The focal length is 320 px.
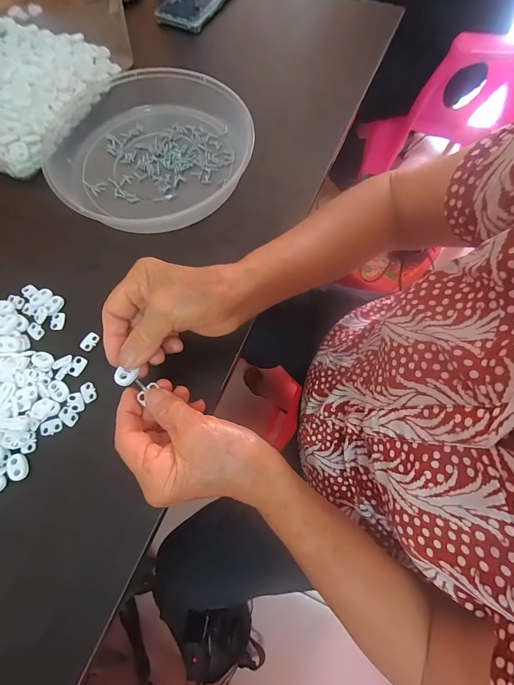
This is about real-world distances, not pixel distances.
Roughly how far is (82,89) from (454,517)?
58.9 cm

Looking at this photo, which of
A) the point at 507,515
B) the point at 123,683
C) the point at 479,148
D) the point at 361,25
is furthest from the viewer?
the point at 123,683

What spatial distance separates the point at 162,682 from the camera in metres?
0.826

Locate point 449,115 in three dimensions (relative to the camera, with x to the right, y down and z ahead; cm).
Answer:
(51.5, -60.9, 85.0)

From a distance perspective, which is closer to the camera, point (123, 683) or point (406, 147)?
point (123, 683)

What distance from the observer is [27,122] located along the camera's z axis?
1.254 feet

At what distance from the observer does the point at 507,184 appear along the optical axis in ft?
0.645

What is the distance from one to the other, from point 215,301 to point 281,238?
86 mm

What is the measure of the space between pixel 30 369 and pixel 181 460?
0.651ft

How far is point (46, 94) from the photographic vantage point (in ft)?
1.291

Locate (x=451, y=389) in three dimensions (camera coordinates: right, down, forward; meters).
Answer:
(0.125, 0.030, 0.204)

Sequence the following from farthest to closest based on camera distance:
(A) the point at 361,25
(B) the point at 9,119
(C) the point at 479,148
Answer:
1. (A) the point at 361,25
2. (B) the point at 9,119
3. (C) the point at 479,148

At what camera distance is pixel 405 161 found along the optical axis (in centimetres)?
138.8

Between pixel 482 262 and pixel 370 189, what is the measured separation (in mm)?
135

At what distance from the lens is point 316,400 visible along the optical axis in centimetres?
37.2

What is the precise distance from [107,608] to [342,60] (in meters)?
1.072

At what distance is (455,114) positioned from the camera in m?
0.841

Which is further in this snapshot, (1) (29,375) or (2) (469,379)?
(1) (29,375)

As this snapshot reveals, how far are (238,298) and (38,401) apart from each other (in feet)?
0.687

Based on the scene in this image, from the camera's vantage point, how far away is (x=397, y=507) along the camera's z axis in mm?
231

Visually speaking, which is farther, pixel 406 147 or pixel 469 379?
pixel 406 147

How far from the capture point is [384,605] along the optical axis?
0.233m

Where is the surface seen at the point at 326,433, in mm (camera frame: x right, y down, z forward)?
(75, 100, 346)
